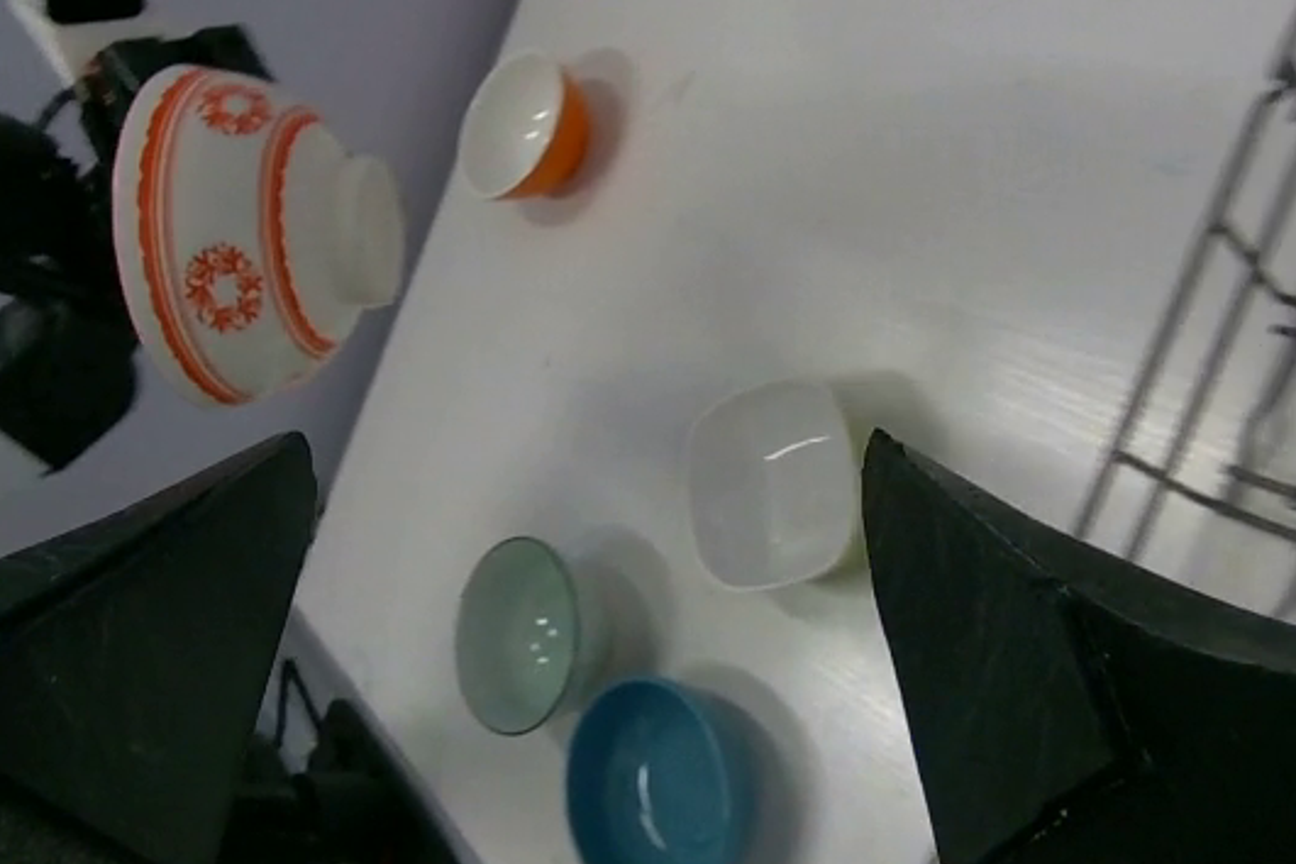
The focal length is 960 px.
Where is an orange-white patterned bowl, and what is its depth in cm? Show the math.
Position in the image: (259, 235)
Opposite edges: (257, 79), (257, 396)
Span in the image = 396 - 79 = 317 px
Physical span: about 9.9 cm
Depth = focal length * physical span / span in the image = 960 * 9.9 / 317 = 30.0 cm
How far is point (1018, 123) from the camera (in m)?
0.470
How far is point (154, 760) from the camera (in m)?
0.100
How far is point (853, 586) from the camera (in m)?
0.475
